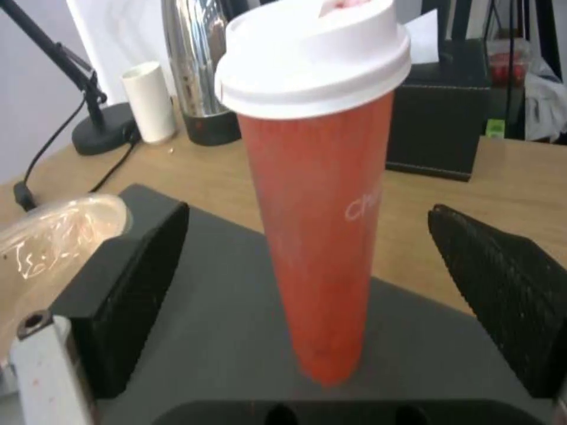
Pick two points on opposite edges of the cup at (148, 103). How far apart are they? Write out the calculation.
Real size: about 6.8 cm
Edge pixels: (131, 109), (169, 97)
Apparent size = sqrt((169 - 131)^2 + (109 - 97)^2) = 40 px
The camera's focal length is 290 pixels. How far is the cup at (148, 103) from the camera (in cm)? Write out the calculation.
Depth = focal length * real size / apparent size = 290 * 6.8 / 40 = 49.3 cm
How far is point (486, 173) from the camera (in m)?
0.35
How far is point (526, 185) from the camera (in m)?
0.33
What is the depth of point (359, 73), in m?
0.10
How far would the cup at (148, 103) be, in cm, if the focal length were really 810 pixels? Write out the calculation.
Depth = focal length * real size / apparent size = 810 * 6.8 / 40 = 137.7 cm
